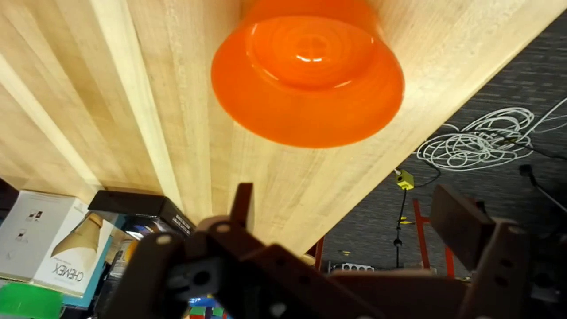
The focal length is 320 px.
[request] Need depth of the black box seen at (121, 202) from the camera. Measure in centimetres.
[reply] 52.6
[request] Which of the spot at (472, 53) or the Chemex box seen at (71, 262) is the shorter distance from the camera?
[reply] spot at (472, 53)
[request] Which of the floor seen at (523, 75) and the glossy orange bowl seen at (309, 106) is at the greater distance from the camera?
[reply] floor
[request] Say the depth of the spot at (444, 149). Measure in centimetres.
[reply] 189.6
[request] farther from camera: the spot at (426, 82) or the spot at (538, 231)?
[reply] spot at (538, 231)
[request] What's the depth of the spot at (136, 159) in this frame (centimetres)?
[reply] 43.0
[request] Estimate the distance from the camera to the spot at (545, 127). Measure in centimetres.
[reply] 163.2
